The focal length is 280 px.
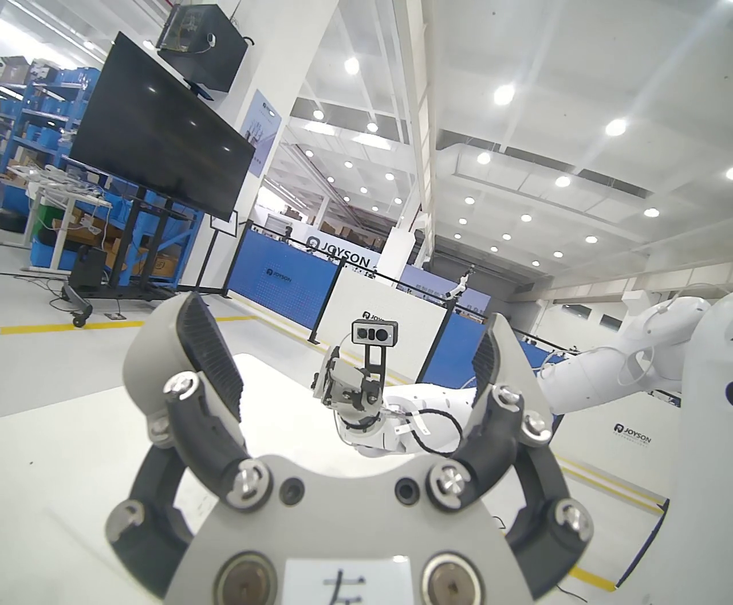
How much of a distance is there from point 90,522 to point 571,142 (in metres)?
6.764

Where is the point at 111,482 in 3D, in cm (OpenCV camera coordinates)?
(-31.3, 23.1, 32.3)

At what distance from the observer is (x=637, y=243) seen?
5633 mm

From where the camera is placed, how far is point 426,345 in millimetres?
3314

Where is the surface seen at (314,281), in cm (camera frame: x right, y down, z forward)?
(-55.2, -28.6, 366.5)

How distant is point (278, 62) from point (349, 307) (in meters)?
3.219

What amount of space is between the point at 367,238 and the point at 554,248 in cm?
502.3

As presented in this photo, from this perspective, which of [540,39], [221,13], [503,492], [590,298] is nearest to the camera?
[503,492]

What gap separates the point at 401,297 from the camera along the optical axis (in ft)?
11.057

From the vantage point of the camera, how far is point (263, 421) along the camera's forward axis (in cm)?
58.4

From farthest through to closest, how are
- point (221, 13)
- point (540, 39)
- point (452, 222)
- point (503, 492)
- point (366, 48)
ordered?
1. point (452, 222)
2. point (366, 48)
3. point (540, 39)
4. point (221, 13)
5. point (503, 492)

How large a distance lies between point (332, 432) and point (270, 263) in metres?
3.438

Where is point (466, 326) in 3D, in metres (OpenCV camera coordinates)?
(1.269, 0.281, 3.130)

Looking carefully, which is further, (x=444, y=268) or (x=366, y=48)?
(x=444, y=268)

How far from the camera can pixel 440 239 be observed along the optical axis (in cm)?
819.0

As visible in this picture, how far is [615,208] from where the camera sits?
17.122 ft

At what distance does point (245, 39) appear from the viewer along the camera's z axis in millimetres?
3041

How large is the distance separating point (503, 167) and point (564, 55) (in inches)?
86.24

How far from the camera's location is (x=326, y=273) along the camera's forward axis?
363.3 centimetres

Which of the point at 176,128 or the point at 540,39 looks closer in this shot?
the point at 176,128

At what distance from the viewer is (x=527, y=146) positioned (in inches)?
203.16

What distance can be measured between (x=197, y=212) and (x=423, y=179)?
5.005 meters
